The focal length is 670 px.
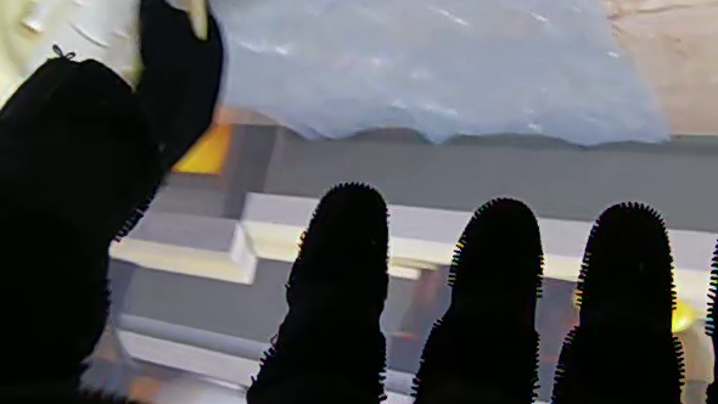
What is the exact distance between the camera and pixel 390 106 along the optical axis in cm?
58.5

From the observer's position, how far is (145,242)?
848 mm

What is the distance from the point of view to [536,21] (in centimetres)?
31.2

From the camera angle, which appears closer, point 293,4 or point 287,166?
point 293,4

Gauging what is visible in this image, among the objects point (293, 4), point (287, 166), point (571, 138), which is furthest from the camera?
point (287, 166)

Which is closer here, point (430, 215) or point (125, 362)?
point (430, 215)

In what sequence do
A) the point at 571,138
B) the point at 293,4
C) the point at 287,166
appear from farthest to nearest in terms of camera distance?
the point at 287,166
the point at 571,138
the point at 293,4

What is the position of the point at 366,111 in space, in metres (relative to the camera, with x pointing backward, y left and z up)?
(-0.614, -0.009, 0.084)

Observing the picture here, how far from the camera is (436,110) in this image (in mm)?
567

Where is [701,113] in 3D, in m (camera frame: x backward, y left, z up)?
(-0.454, -0.250, 0.064)

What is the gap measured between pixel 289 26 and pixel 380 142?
32.4 centimetres

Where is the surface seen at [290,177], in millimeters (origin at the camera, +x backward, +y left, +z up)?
(-752, 73, 29)

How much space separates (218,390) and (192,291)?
0.376ft

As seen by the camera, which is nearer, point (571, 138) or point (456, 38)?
point (456, 38)

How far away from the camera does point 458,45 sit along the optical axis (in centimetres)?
37.3

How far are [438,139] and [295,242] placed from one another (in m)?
0.19

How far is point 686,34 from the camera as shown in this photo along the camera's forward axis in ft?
0.99

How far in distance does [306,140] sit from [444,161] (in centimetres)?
17.6

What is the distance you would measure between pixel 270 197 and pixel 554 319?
34.7 centimetres

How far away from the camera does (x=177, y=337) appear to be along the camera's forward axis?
801 millimetres

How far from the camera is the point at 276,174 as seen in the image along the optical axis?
2.502 ft

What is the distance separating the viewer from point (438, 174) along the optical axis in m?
0.65

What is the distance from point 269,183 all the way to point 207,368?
209 millimetres
